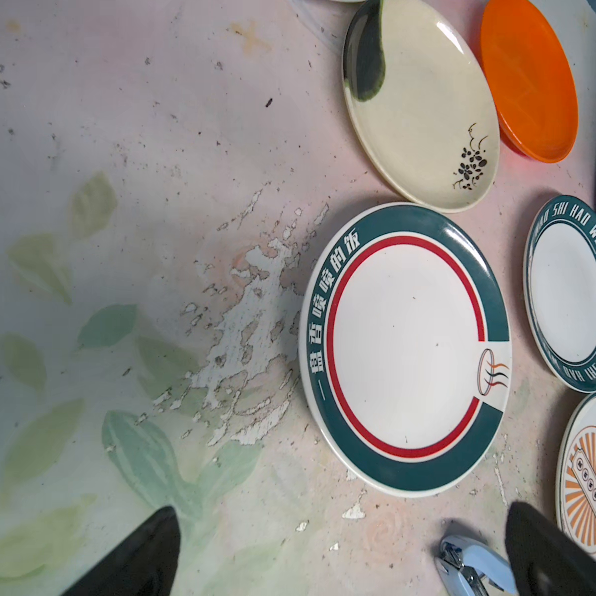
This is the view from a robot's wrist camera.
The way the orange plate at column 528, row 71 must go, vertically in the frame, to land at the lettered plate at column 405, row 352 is down.
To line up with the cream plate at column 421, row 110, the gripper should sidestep right.
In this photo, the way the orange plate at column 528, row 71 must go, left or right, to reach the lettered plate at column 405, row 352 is left.
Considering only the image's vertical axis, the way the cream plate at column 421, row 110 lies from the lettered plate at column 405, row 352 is up.
